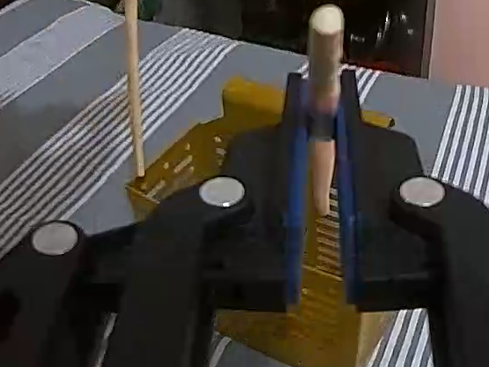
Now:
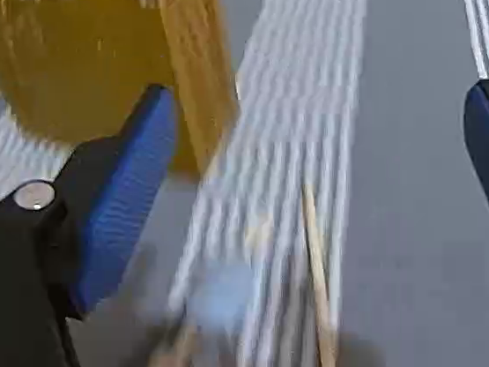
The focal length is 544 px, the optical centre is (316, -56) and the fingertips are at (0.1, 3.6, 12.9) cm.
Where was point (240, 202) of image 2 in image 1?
out of view
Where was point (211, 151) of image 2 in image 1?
[366, 360]
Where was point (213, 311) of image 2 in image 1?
out of view
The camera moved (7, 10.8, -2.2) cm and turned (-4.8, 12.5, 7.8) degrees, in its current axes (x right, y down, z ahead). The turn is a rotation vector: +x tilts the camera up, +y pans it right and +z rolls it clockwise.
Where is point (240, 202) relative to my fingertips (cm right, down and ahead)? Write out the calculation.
In image 1: out of view, so can't triangulate
Estimated depth ≈ 29.2 cm
Right of the camera ≈ -4.5 cm
Down from the camera ≈ 15.2 cm
From the fingertips = (right, down, depth) - fingertips = (-4.5, 15.2, 29.2) - (0.1, 3.6, 12.9) = (-4.6, 11.6, 16.3) cm
Would the fingertips close on that exact spot? no
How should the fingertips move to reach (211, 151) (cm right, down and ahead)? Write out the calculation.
In image 1: (366, 360)
Lens distortion: too large to triangulate
Estimated depth ≈ 31.8 cm
Right of the camera ≈ -6.6 cm
Down from the camera ≈ 12.9 cm
From the fingertips = (right, down, depth) - fingertips = (-6.6, 12.9, 31.8) - (0.1, 3.6, 12.9) = (-6.7, 9.3, 18.9) cm
Would the fingertips close on that exact spot? no
